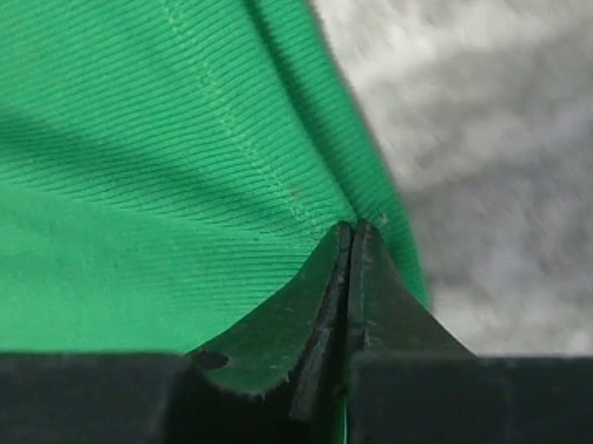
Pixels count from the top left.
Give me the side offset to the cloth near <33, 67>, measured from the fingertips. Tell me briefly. Maybe 7.7 cm to the left.
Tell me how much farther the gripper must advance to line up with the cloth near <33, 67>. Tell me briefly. Around 3.4 cm to go.
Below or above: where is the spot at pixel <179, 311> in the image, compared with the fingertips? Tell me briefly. The spot at pixel <179, 311> appears below the fingertips in the image.
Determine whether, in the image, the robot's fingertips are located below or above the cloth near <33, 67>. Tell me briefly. In the image, the robot's fingertips are below the cloth near <33, 67>.
